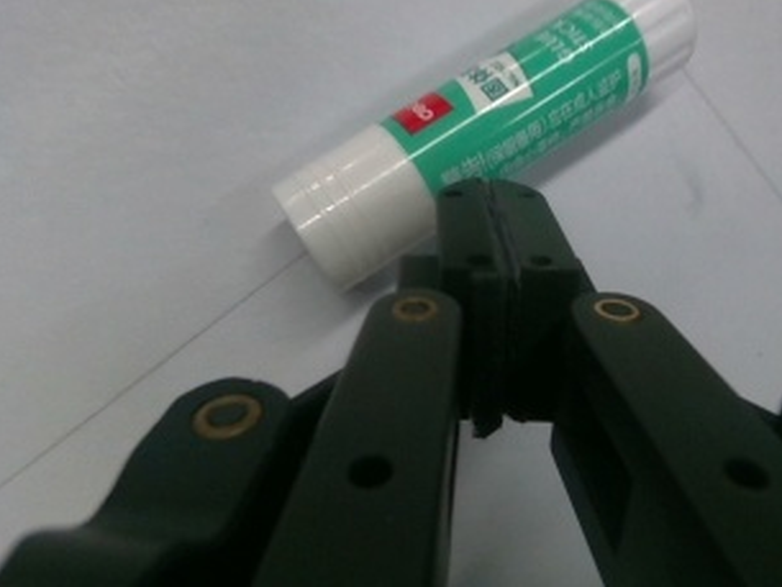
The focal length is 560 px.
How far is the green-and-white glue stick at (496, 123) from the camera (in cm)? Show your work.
True span ≈ 2.3 cm
Endpoints: (463, 72), (525, 166)
Span in the image = √((525 - 463)² + (166 - 72)²) = 113 px
Depth = focal length · true span / span in the image = 560 · 2.3 / 113 = 11.4 cm
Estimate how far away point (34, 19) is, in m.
0.121
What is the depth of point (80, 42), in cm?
12.3
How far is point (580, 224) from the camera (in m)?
0.135
